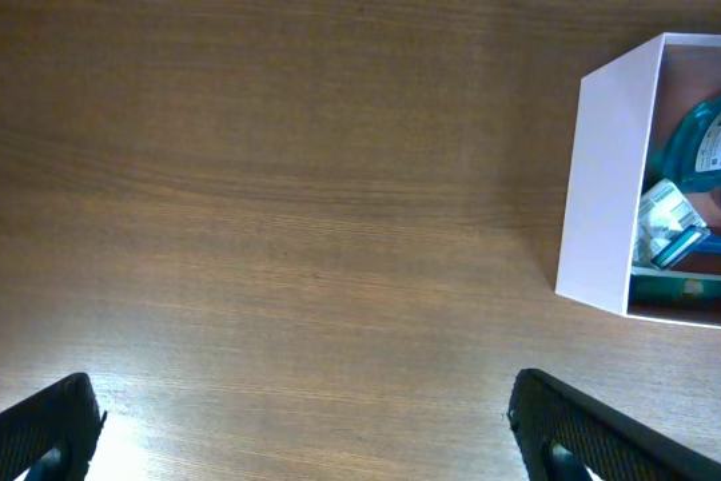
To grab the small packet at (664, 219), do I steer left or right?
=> right
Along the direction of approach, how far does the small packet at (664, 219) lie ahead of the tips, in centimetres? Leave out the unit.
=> 25
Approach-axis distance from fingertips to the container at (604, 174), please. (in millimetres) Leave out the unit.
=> 247
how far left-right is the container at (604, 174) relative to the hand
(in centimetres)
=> right: 22
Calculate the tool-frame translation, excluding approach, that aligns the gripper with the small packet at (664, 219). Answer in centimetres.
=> right: 29; down: 6
